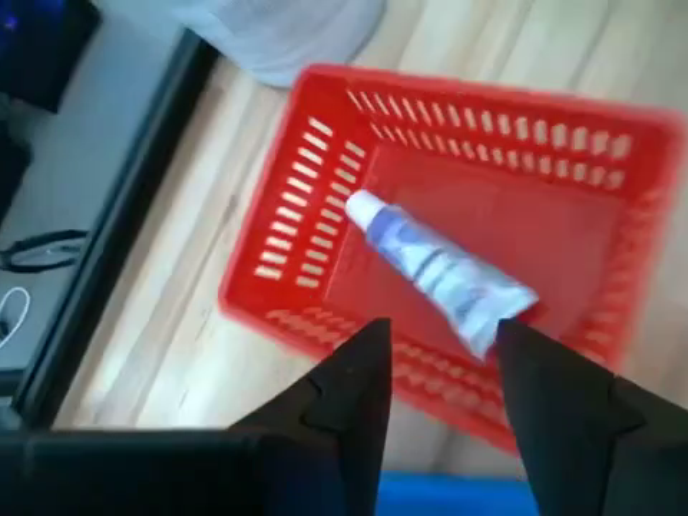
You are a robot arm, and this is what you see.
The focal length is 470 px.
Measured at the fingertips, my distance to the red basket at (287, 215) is 12.4 cm.
